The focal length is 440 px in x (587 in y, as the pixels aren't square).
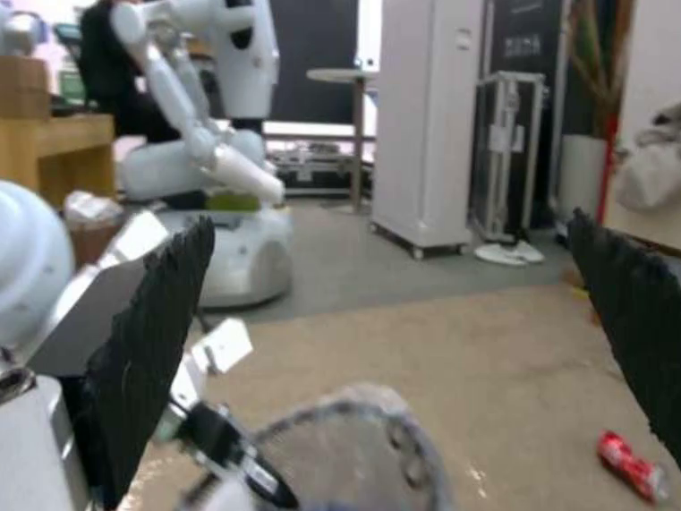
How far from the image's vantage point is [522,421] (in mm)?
1049

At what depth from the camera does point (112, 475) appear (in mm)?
82

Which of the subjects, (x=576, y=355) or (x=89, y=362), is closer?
(x=89, y=362)

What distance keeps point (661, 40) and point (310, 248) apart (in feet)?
5.63

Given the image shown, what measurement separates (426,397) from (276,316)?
2.008 ft

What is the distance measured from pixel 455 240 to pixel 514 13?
1474 mm

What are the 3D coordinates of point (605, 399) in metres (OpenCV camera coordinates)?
(0.705, 0.288, 1.136)

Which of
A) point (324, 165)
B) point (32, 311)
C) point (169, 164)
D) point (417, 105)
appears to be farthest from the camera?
point (324, 165)

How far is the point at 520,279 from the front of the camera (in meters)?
1.94

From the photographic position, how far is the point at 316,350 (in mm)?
1327

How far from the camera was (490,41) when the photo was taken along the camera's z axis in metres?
3.07

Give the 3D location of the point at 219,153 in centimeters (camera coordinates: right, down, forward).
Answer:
(-40.0, -25.5, 146.2)

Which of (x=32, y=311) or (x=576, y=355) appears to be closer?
(x=32, y=311)

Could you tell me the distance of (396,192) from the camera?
90.63 inches

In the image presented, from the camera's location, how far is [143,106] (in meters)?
2.84

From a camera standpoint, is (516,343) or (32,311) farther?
(516,343)

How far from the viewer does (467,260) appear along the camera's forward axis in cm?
216.3

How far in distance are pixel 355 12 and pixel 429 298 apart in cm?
489.3

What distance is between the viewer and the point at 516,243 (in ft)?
7.74

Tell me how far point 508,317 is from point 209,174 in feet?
3.68

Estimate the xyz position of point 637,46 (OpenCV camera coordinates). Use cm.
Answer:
(131.2, -69.4, 183.9)

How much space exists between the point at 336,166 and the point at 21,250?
3236 mm

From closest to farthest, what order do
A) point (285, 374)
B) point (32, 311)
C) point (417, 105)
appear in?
1. point (32, 311)
2. point (285, 374)
3. point (417, 105)
